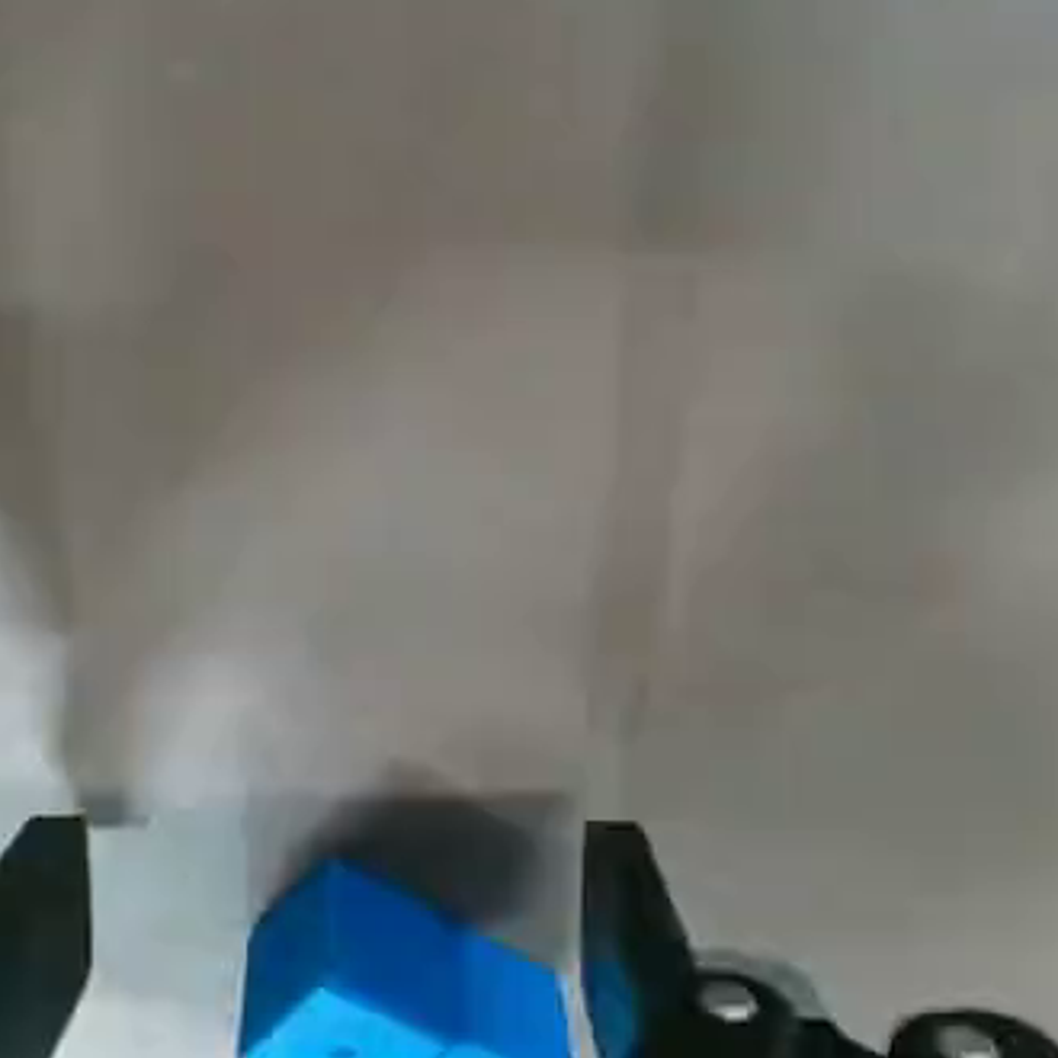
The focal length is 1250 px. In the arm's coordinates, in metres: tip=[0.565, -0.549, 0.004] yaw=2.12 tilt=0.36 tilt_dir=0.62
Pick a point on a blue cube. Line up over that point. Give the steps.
Blue cube: pixel (408, 1024)
Spot straight below the gripper: (340, 869)
Error right in the picture ≈ 0.008 m
Error up in the picture ≈ -0.010 m
Picture right, in the arm's axes = (cos(yaw), sin(yaw)) = (cos(2.12), sin(2.12)) = (-0.522, 0.853)
Picture up, in the arm's axes = (-sin(yaw), cos(yaw)) = (-0.853, -0.522)
Move = error right × picture right + error up × picture up = 0.008 × (-0.522, 0.853) + (-0.010) × (-0.853, -0.522) = (0.004, 0.012) m
Goal = tip + move = (0.565, -0.549) + (0.004, 0.012) = (0.569, -0.537) m
Distance to move = √(0.004² + 0.012²) = 0.013 m
Lined up already (within 0.02 m)? 0.013 < 0.02, so yes
